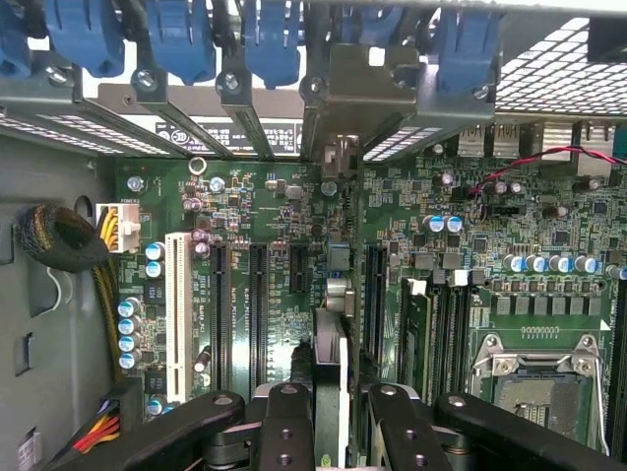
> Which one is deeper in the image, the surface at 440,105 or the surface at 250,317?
surface at 250,317
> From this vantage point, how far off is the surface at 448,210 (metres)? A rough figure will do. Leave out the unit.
0.21
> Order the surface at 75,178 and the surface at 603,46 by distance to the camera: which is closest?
surface at 603,46
